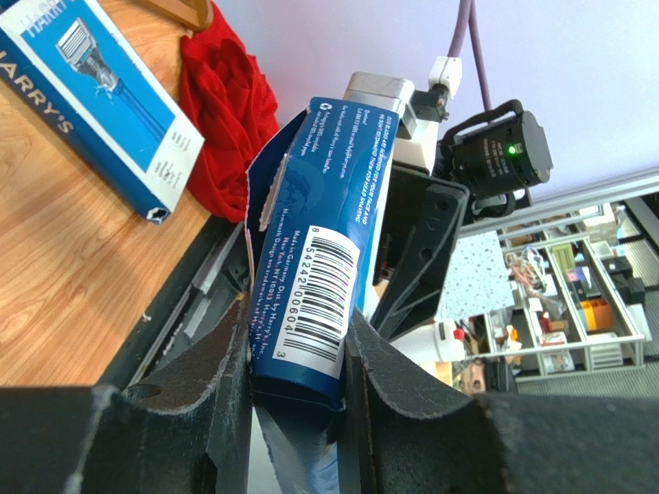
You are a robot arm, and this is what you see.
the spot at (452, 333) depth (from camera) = 95 cm.
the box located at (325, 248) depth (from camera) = 13 cm.
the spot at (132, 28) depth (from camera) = 46 cm.
